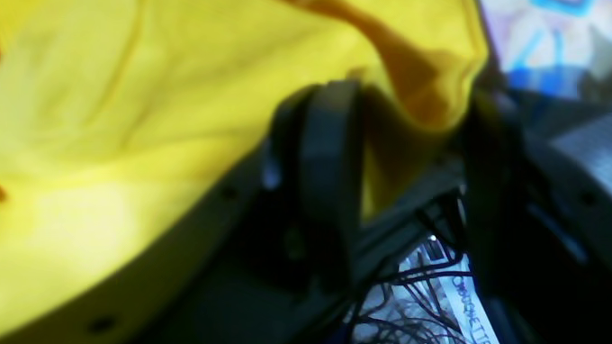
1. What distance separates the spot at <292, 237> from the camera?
92mm.
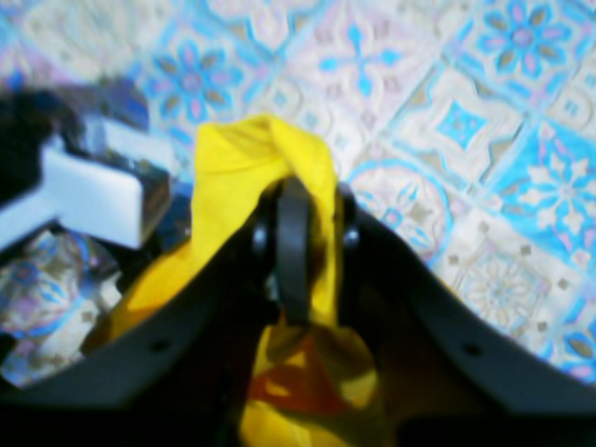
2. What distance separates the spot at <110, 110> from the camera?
256mm.
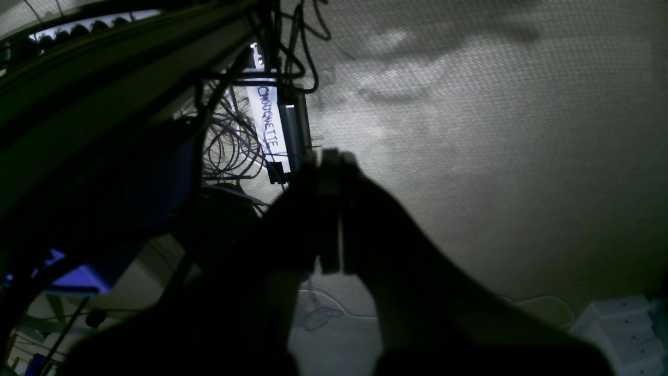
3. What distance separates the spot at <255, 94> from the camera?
598mm.
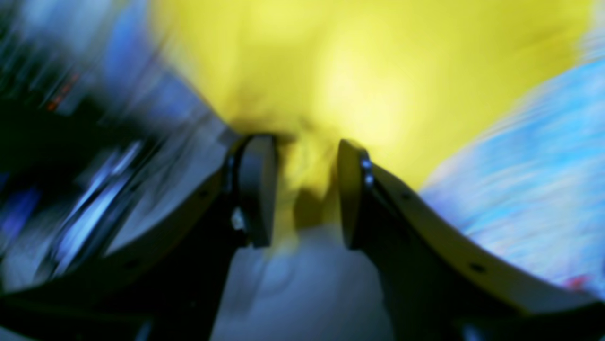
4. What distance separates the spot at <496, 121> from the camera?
196mm.
